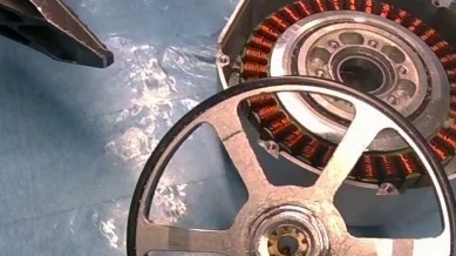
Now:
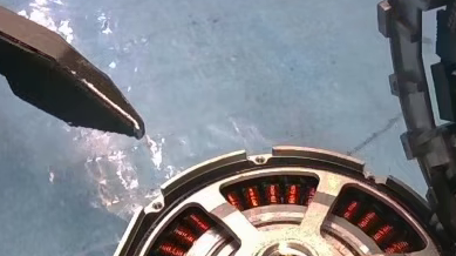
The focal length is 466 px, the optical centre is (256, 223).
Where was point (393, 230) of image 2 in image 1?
[447, 45]
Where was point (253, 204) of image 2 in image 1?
[337, 8]
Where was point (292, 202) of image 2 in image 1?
[369, 11]
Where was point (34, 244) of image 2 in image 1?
[134, 26]
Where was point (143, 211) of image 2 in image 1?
out of view
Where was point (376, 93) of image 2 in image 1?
out of view
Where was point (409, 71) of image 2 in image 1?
out of view
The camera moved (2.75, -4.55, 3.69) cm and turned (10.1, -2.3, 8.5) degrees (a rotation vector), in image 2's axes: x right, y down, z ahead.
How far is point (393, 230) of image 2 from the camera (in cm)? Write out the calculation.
Match in image 1: (447, 45)
Lens distortion: small
Without the rotation = (447, 45) rotated by (-10.1, 2.3, -8.5) degrees = (436, 106)
Shift in y = 106 - 230 = -124 px
Pixels from centre = 106 - 223 = -117 px
Depth = (focal length × move down - pixels from centre × move ahead) / shift = (466 × (-4.55) - (-117) × 3.69) / (-124) = (-2120.3 - (-431.73)) / (-124) = -1688.57 / (-124) = 13.6 cm
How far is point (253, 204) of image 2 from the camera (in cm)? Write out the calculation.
Match in image 1: (337, 8)
Lens distortion: small
Without the rotation = (337, 8) rotated by (-10.1, 2.3, -8.5) degrees = (326, 90)
Shift in y = 90 - 204 = -114 px
Pixels from centre = 90 - 223 = -133 px
Depth = (focal length × move down - pixels from centre × move ahead) / shift = (466 × (-4.55) - (-133) × 3.69) / (-114) = (-2120.3 - (-490.77)) / (-114) = -1629.53 / (-114) = 14.3 cm
